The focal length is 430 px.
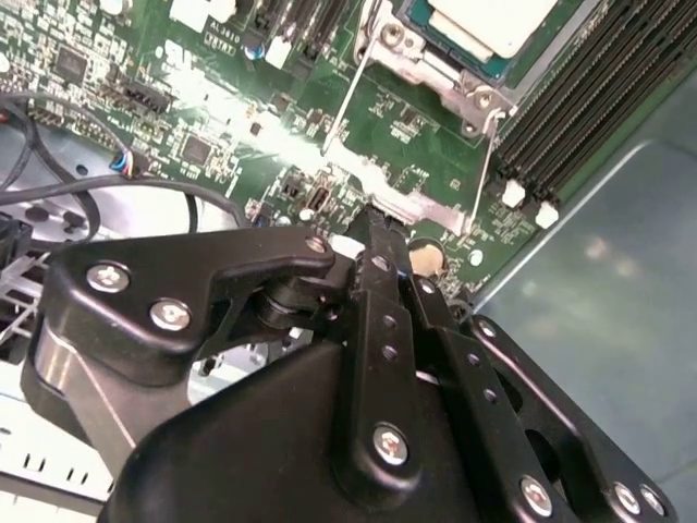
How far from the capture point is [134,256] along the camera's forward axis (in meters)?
0.077

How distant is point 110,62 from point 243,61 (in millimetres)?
55

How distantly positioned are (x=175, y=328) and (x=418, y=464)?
42mm

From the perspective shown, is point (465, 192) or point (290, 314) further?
point (465, 192)

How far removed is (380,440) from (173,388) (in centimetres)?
3.4

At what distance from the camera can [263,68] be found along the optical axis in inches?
6.99

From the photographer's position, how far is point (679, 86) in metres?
0.179

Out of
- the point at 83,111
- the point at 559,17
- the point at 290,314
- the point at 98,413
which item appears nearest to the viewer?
the point at 98,413

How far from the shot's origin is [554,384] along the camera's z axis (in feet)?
0.352

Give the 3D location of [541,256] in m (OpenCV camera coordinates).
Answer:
(0.096, -0.001, 0.211)

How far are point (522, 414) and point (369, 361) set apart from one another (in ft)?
0.161

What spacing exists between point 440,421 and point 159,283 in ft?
0.187

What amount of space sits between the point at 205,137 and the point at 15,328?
0.114m

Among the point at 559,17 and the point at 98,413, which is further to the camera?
the point at 559,17

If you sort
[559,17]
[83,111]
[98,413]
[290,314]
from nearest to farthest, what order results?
[98,413] < [290,314] < [559,17] < [83,111]

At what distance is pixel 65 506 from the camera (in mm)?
209

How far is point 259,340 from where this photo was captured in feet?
0.340

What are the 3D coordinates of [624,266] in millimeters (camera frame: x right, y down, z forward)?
(108, 3, 167)

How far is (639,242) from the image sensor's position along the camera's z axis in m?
0.165

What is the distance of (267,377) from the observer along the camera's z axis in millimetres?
72

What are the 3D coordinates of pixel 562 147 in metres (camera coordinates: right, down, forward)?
(0.096, -0.050, 0.190)

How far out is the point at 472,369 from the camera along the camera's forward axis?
9.1 cm

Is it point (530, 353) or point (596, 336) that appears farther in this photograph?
point (530, 353)
